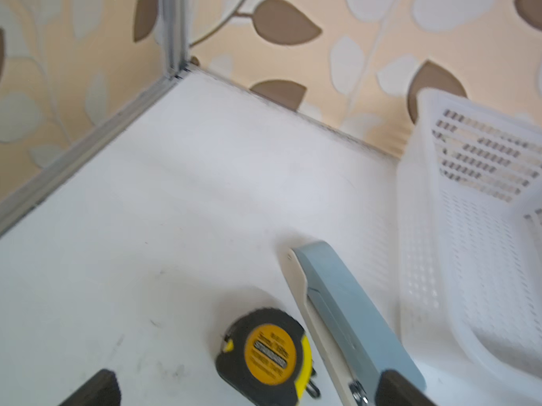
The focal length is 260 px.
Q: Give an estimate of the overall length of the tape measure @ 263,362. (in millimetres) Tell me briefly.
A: The longest measurement of the tape measure @ 263,362 is around 95 millimetres.
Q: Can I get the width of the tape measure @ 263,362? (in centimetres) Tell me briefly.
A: The estimated width of the tape measure @ 263,362 is 6.6 centimetres.
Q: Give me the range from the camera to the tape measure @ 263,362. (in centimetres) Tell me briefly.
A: Relative to the camera, the tape measure @ 263,362 sits at a depth of 20.4 centimetres.
